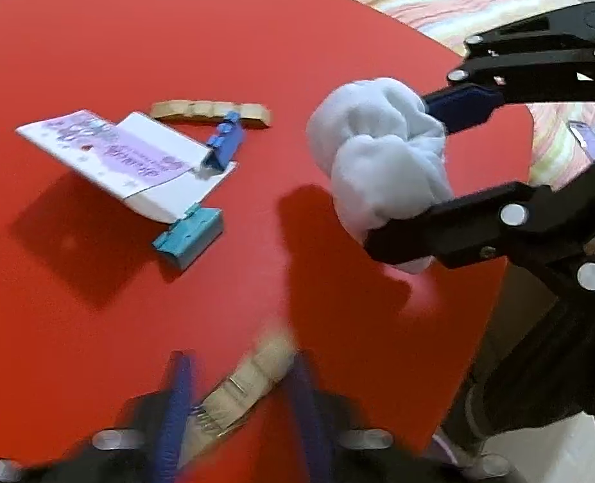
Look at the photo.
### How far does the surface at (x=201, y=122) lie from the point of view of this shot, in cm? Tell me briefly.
The surface at (x=201, y=122) has a depth from the camera of 18.5 centimeters.

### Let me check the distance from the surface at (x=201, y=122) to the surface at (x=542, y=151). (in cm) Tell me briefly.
The surface at (x=201, y=122) and the surface at (x=542, y=151) sit about 35.2 centimeters from each other.

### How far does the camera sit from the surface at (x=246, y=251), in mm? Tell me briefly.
The distance between the lens and the surface at (x=246, y=251) is 151 millimeters.

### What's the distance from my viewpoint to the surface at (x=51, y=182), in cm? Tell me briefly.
The camera is separated from the surface at (x=51, y=182) by 15.2 centimeters.

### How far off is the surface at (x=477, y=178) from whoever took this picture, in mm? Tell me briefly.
In this image, the depth of the surface at (x=477, y=178) is roughly 200 millimeters.

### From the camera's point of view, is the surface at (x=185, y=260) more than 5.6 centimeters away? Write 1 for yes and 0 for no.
1

